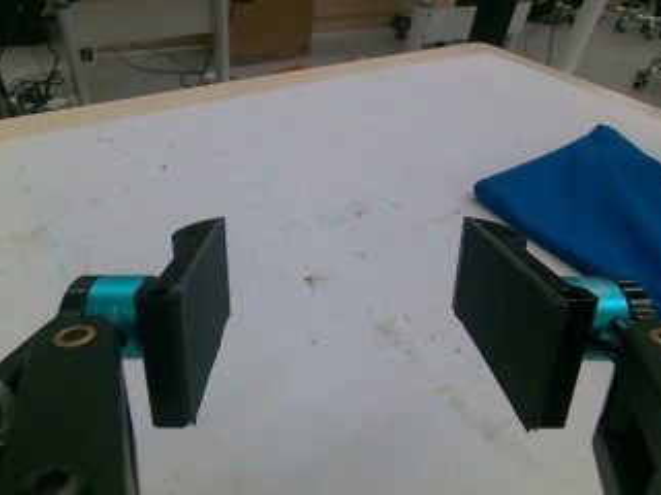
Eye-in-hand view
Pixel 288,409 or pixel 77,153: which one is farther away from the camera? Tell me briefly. Pixel 77,153 is further away.
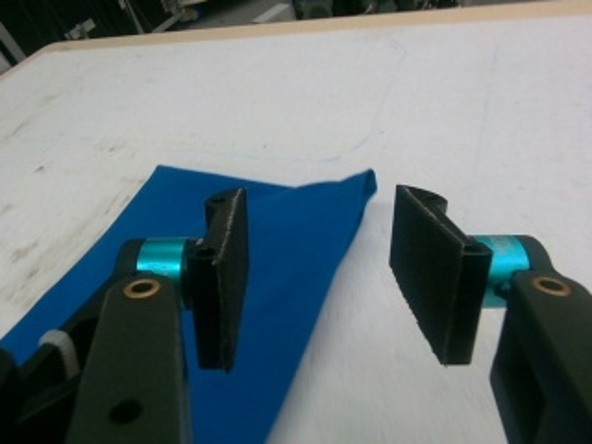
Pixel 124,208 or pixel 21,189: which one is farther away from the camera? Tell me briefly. Pixel 21,189 is further away.
